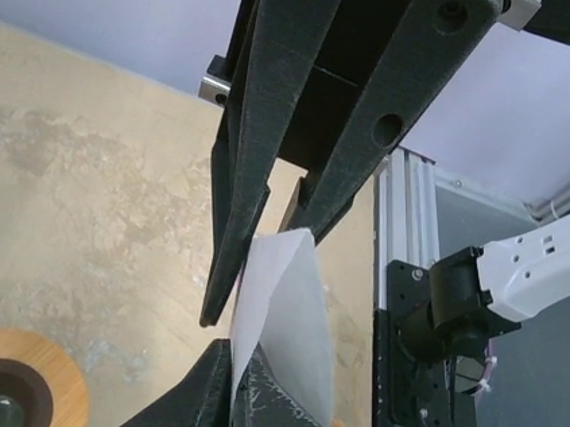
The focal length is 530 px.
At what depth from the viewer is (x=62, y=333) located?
1.470ft

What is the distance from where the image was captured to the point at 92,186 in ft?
1.778

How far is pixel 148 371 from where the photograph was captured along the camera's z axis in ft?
1.514

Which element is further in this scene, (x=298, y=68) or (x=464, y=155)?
(x=464, y=155)

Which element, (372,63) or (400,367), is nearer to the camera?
(372,63)

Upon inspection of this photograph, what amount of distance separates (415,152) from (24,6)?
1.794 ft

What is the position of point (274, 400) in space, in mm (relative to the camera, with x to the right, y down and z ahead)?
(-2, 35, 94)

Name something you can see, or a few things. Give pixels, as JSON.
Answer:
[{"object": "coffee filter", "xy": [285, 313]}]

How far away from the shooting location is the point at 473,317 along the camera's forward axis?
47.9 centimetres

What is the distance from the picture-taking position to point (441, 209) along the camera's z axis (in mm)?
747

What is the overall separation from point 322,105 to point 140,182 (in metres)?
0.431

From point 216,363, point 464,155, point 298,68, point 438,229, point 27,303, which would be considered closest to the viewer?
point 216,363

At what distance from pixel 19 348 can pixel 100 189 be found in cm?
27.2

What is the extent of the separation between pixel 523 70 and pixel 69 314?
592 millimetres

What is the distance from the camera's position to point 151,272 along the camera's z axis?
51.6cm

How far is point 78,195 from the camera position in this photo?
0.529 meters

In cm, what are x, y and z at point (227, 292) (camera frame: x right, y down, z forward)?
(-1.8, 2.5, 16.4)

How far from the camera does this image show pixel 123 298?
489 mm
